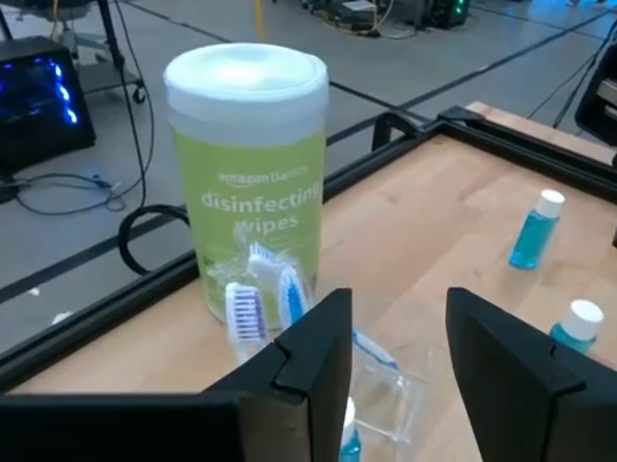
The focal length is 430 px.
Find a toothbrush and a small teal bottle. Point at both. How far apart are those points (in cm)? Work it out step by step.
Toothbrush: at (245, 315), depth ~ 19.9 cm
Small teal bottle: at (544, 215), depth ~ 42.8 cm
Gap across the image ~ 24.4 cm
Depth gap = 42.8 - 19.9 = 22.9 cm
Distance = sqrt(gap across the image**2 + depth gap**2) = sqrt(24.4**2 + 22.9**2) = 33.5 cm
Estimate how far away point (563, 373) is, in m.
0.063
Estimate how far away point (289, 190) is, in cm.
29.4
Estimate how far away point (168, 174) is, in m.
2.118
